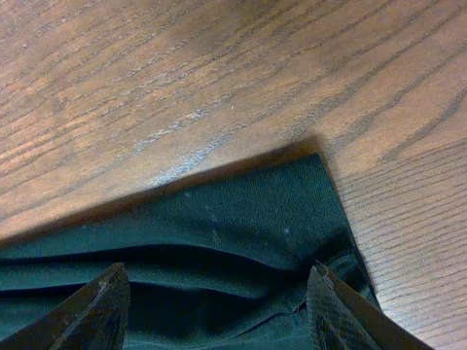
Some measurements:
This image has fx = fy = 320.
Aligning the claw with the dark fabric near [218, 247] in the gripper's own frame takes 0.1 cm left and 5.3 cm down.
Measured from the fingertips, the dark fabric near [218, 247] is 10.3 cm away.
